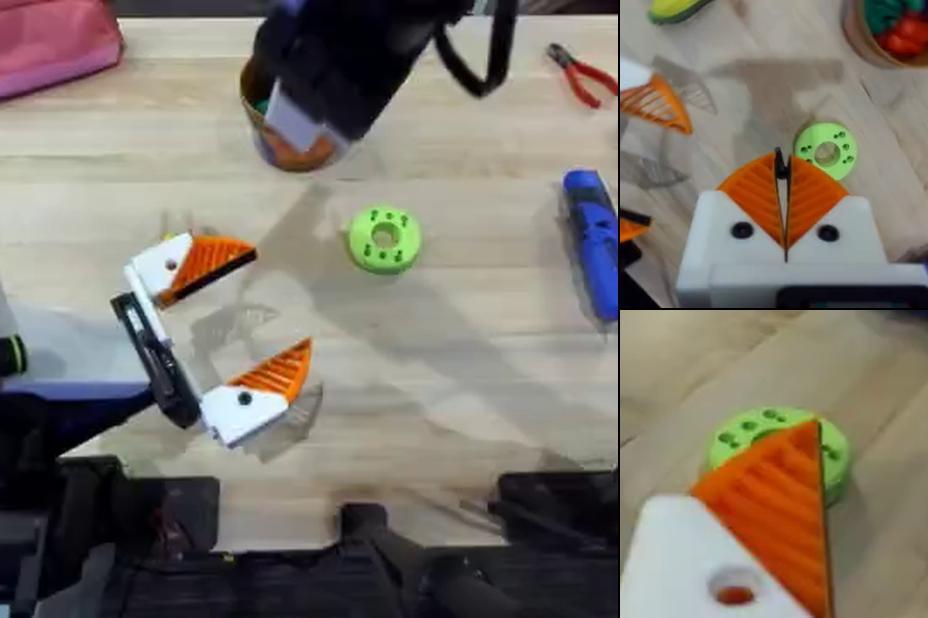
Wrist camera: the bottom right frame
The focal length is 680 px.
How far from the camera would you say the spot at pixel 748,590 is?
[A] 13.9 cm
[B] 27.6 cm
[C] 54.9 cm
[A]
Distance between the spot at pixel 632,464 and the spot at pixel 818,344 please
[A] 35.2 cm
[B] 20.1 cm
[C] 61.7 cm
[B]
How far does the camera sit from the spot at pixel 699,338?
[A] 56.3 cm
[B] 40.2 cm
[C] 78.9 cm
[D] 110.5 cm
[A]
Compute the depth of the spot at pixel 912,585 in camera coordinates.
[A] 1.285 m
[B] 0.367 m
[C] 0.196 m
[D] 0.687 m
[B]
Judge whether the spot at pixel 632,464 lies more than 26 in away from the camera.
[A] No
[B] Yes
[A]
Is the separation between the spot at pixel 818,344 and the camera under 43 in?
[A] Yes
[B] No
[A]
